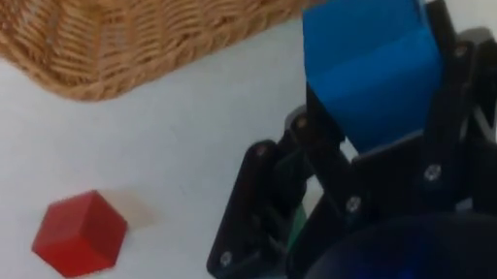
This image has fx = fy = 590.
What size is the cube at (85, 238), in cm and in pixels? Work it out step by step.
Real span ≈ 7.7 cm
Opposite edges: (49, 208), (114, 262)
Apparent span = √((114 - 49)² + (262 - 208)²) = 85 px
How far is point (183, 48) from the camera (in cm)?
34.2
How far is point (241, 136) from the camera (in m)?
0.469
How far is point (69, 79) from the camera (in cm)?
36.7
